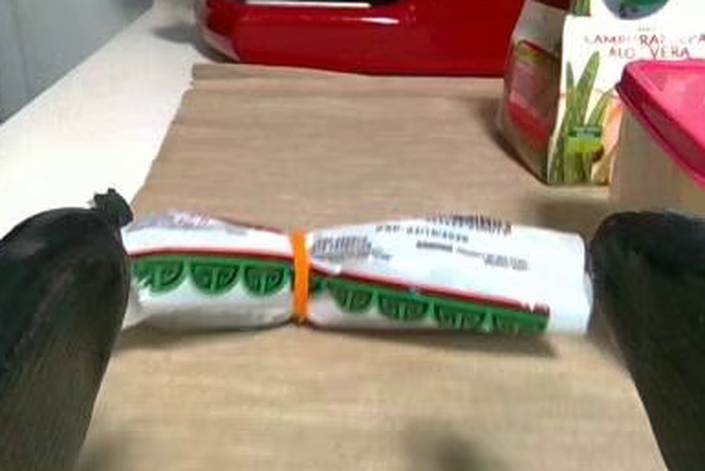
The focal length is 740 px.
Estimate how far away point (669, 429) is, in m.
0.08
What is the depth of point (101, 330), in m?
0.09
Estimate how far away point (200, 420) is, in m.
0.16
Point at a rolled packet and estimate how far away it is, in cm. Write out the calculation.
Position in the image: (343, 275)
Opposite edges: (357, 328), (358, 225)
Span in pixels = √((358 - 357)² + (328 - 225)²) = 103 px
Actual span ≈ 2.5 cm
Distance = focal length × actual span / span in pixels = 740 × 2.5 / 103 = 18.0 cm
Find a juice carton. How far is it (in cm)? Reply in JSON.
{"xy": [597, 32], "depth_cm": 26.8}
